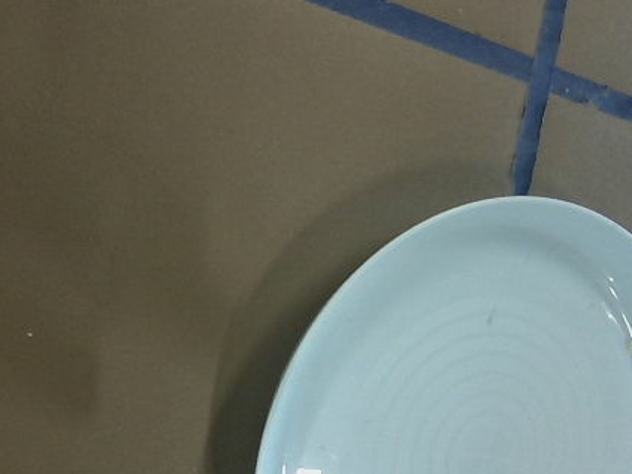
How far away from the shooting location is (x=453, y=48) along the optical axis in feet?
0.79

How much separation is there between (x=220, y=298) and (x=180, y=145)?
48 mm

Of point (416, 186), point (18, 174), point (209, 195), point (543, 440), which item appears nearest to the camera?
point (18, 174)

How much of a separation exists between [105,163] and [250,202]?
1.77 inches

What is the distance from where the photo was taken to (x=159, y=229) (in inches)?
8.07

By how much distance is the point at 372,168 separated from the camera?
23.2 centimetres

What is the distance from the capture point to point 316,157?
8.80 inches

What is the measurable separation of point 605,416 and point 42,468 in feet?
0.68

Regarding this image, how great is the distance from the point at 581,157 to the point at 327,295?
11.6cm

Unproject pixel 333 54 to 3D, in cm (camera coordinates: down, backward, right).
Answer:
(-5.9, -22.4, 0.6)

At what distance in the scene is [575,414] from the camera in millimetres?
269

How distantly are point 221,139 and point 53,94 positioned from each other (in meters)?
0.05

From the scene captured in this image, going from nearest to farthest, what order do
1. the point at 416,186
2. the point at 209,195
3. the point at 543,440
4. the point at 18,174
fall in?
the point at 18,174, the point at 209,195, the point at 416,186, the point at 543,440

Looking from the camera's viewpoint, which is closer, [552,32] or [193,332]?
[193,332]

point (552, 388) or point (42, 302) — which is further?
point (552, 388)

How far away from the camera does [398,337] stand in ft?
0.77

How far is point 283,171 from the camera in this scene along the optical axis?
0.22 metres

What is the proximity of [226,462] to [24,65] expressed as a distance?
13.1 cm

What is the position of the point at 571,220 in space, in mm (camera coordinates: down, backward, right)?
(-6, -246, 90)

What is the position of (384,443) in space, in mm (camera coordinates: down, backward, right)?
(69, -236, 23)

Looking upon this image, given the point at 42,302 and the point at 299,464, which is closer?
the point at 42,302

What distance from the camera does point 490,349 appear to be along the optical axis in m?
0.25

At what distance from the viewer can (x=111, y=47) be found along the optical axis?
196mm
